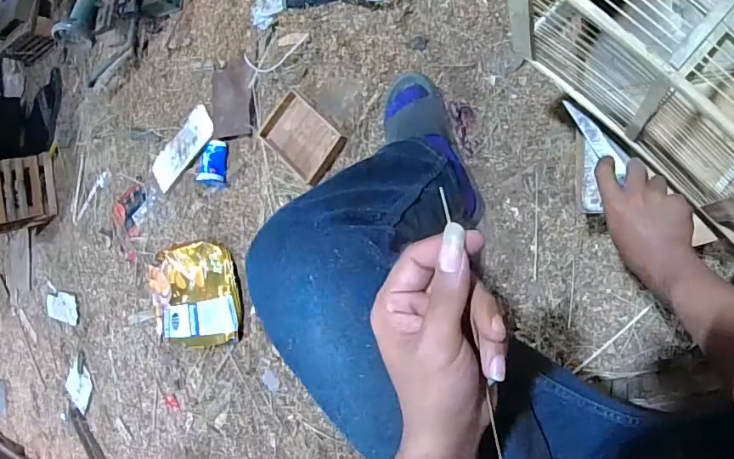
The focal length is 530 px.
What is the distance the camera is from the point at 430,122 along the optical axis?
0.845m

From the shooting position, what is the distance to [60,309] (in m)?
1.495

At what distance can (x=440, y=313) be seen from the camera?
11.25 inches

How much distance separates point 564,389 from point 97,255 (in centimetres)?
132.7

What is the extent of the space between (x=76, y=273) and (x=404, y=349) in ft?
4.772

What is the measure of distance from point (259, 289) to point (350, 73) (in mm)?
627

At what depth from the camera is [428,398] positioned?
0.289 m

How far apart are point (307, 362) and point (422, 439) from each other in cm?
14.7

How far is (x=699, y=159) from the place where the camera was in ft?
1.562

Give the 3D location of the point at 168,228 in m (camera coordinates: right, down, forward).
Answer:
(-0.483, -0.002, 1.195)

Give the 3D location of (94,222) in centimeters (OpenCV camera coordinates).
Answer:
(-80.2, -1.7, 136.4)

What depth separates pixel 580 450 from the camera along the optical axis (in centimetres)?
41.2

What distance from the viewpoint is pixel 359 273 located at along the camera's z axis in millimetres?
416

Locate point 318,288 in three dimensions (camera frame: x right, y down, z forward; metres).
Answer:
(-0.039, 0.045, 0.410)

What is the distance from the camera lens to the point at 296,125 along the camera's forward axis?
3.307ft

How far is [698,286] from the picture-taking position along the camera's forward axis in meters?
0.398
